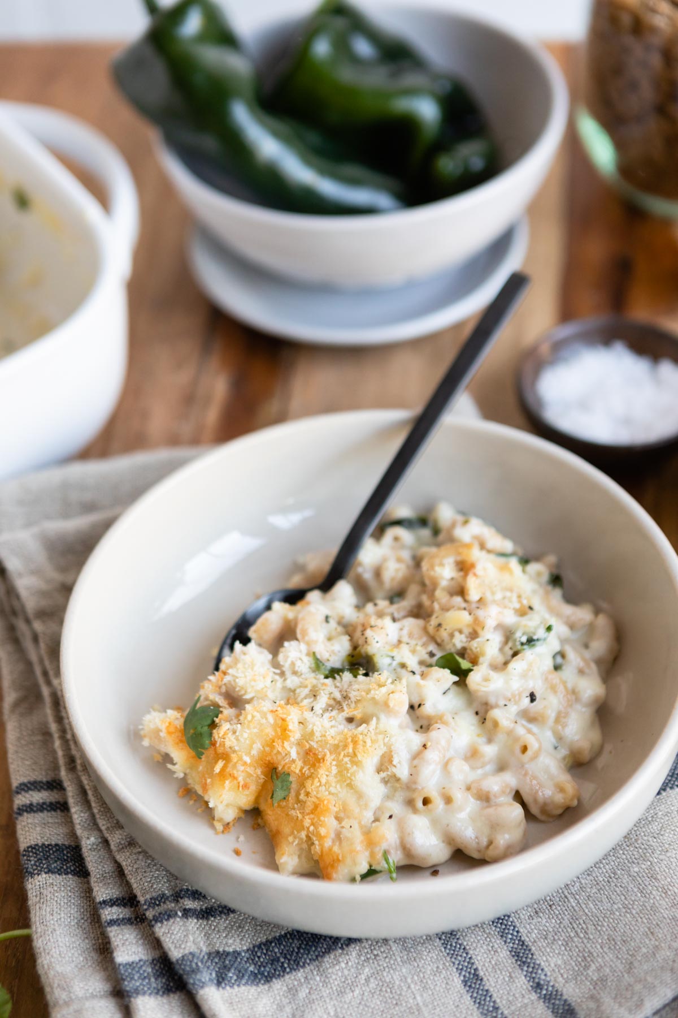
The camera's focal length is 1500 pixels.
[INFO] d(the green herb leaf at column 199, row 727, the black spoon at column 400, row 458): 12.4cm.
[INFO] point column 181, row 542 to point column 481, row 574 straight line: 11.2cm.
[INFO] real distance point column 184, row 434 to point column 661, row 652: 23.9cm.
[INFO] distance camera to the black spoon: 51.1cm.
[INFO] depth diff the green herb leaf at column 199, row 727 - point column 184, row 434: -17.3cm.
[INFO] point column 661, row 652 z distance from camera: 45.2cm.
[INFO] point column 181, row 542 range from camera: 51.6cm.
